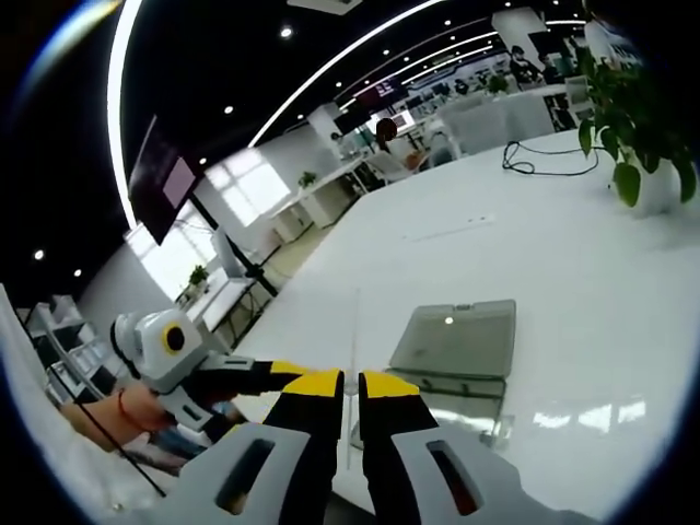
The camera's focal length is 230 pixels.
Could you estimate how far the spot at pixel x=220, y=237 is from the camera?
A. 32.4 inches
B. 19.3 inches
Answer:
A
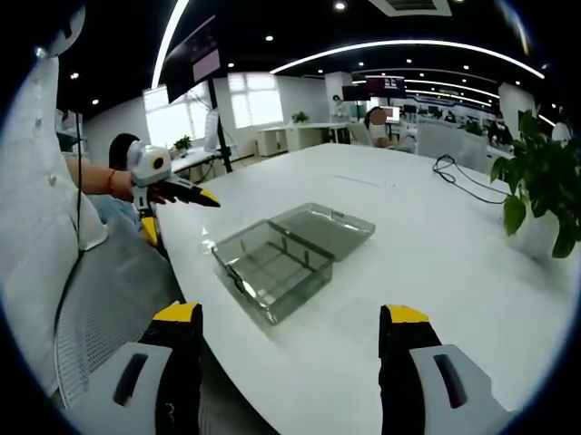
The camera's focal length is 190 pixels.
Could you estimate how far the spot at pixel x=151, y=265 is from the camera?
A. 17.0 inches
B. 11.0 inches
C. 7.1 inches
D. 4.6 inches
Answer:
B
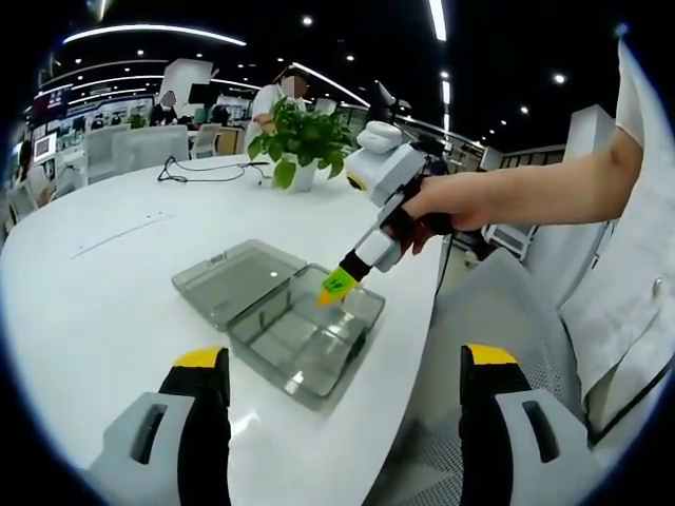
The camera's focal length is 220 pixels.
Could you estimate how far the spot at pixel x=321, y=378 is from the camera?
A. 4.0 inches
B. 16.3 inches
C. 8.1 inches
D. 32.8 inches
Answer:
C
